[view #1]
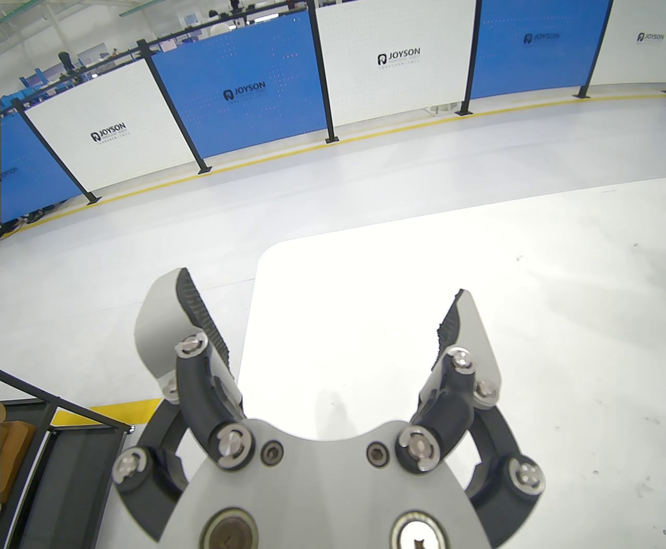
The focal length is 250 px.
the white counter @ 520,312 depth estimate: 28 centimeters
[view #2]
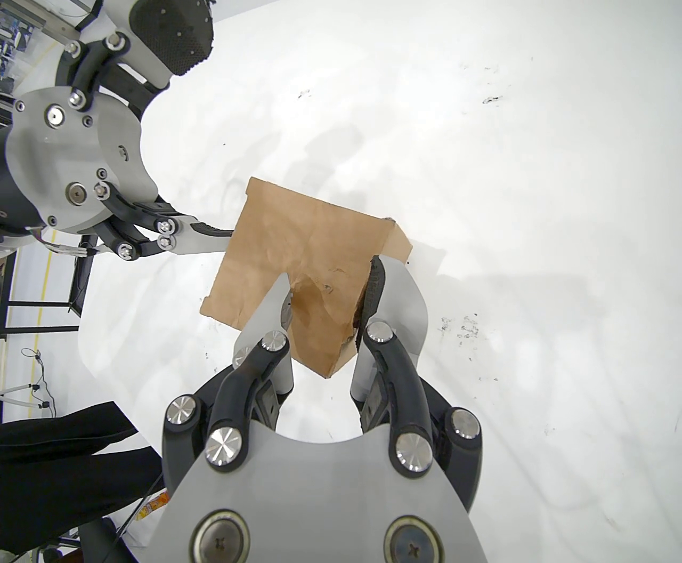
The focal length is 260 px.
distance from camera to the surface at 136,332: 36 centimeters
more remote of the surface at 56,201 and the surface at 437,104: the surface at 437,104
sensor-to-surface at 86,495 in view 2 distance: 67 centimeters
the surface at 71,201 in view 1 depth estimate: 283 centimeters
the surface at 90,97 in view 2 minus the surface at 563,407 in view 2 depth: -3 centimeters
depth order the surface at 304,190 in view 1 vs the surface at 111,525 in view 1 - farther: the surface at 304,190 in view 1
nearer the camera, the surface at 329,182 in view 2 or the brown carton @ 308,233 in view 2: the brown carton @ 308,233 in view 2
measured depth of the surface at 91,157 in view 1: 242 centimeters
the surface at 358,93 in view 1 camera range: 235 centimeters
